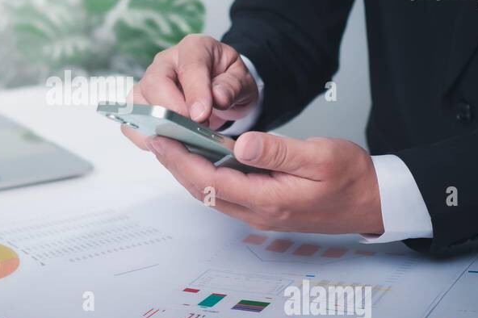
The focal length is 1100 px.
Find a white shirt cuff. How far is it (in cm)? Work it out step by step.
Pixel: (400, 202)
Endpoints: (389, 155), (407, 237)
Size in pixels = √((407 − 389)² + (237 − 155)²) = 84 px
Actual size ≈ 7.3 cm
Distance = focal length × actual size ÷ size in pixels = 1100 × 7.3 ÷ 84 = 95.6 cm
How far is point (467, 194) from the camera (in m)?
0.953
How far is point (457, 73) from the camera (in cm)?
114.0
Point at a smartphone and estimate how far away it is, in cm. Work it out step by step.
Pixel: (177, 131)
Endpoints: (101, 103), (267, 170)
Size in pixels = √((267 − 101)² + (170 − 103)²) = 179 px
Actual size ≈ 15.4 cm
Distance = focal length × actual size ÷ size in pixels = 1100 × 15.4 ÷ 179 = 94.6 cm
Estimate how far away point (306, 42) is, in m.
1.287
